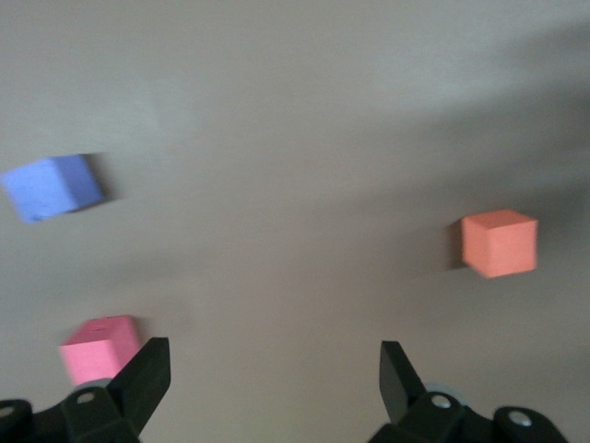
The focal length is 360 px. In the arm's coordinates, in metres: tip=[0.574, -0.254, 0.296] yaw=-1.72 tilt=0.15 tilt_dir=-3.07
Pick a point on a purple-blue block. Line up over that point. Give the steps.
Purple-blue block: at (46, 188)
Spot straight below the gripper: (281, 220)
Error right in the image ≈ -0.251 m
Error up in the image ≈ 0.056 m
Image right, in the arm's axes = (cos(yaw), sin(yaw)) = (cos(-1.72), sin(-1.72)) = (-0.149, -0.989)
Image up, in the arm's axes = (-sin(yaw), cos(yaw)) = (0.989, -0.149)
Move = error right × image right + error up × image up = -0.251 × (-0.149, -0.989) + 0.056 × (0.989, -0.149) = (0.093, 0.240) m
Goal = tip + move = (0.574, -0.254) + (0.093, 0.240) = (0.667, -0.014) m
Distance to move = √(0.093² + 0.240²) = 0.257 m
Lined up to begin with (within 0.02 m)? 0.257 ≥ 0.02, so no
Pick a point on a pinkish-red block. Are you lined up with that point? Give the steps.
Pinkish-red block: at (99, 350)
Spot straight below the gripper: (281, 220)
Error right in the image ≈ -0.230 m
Error up in the image ≈ -0.146 m
Image right, in the arm's axes = (cos(yaw), sin(yaw)) = (cos(-1.72), sin(-1.72)) = (-0.149, -0.989)
Image up, in the arm's axes = (-sin(yaw), cos(yaw)) = (0.989, -0.149)
Move = error right × image right + error up × image up = -0.230 × (-0.149, -0.989) + (-0.146) × (0.989, -0.149) = (-0.110, 0.249) m
Goal = tip + move = (0.574, -0.254) + (-0.110, 0.249) = (0.464, -0.005) m
Distance to move = √((-0.110)² + 0.249²) = 0.272 m
Lined up (within 0.02 m)? 0.272 ≥ 0.02, so no
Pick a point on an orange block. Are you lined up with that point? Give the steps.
Orange block: at (499, 237)
Spot straight below the gripper: (281, 220)
Error right in the image ≈ 0.251 m
Error up in the image ≈ -0.014 m
Image right, in the arm's axes = (cos(yaw), sin(yaw)) = (cos(-1.72), sin(-1.72)) = (-0.149, -0.989)
Image up, in the arm's axes = (-sin(yaw), cos(yaw)) = (0.989, -0.149)
Move = error right × image right + error up × image up = 0.251 × (-0.149, -0.989) + (-0.014) × (0.989, -0.149) = (-0.051, -0.246) m
Goal = tip + move = (0.574, -0.254) + (-0.051, -0.246) = (0.523, -0.500) m
Distance to move = √((-0.051)² + (-0.246)²) = 0.251 m
Lined up (within 0.02 m)? 0.251 ≥ 0.02, so no
